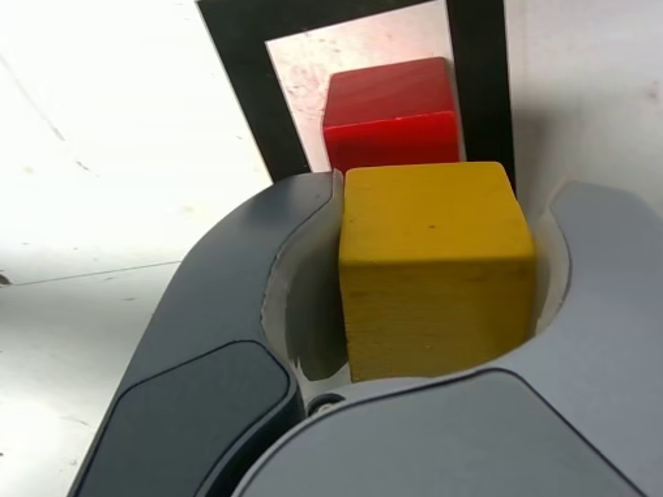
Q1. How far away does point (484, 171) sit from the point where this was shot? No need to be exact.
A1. Approx. 5 inches.

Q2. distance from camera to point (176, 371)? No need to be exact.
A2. Approx. 3 inches.

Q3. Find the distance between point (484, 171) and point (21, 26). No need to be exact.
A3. Approx. 7 inches.

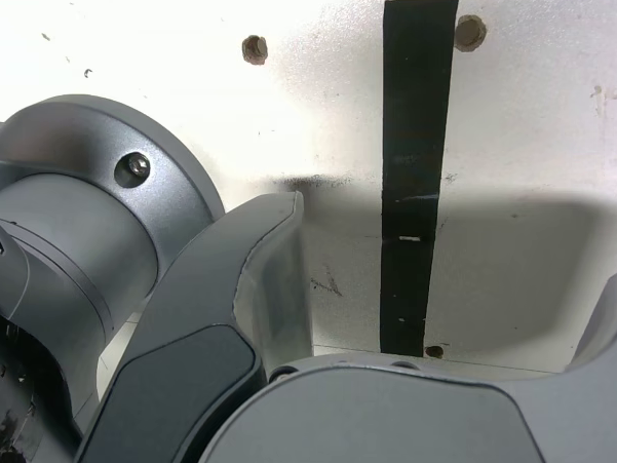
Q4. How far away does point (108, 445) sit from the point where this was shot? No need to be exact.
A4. Approx. 2 inches.

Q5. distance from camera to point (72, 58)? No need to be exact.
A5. Approx. 6 inches.

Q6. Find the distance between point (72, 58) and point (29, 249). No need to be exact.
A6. Approx. 3 inches.

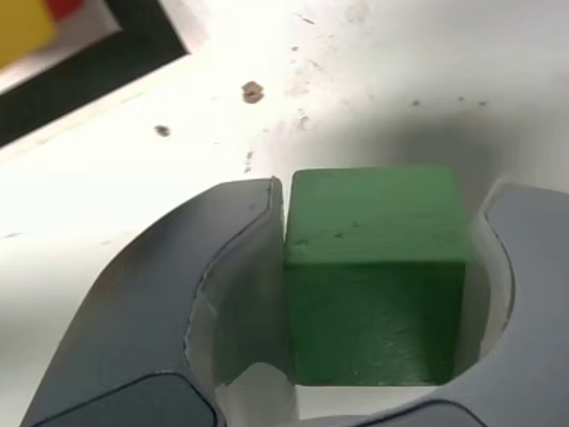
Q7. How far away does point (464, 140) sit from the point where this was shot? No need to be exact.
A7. Approx. 9 inches.

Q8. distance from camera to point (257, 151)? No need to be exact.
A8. Approx. 9 inches.

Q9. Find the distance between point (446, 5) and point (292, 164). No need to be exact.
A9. Approx. 3 inches.

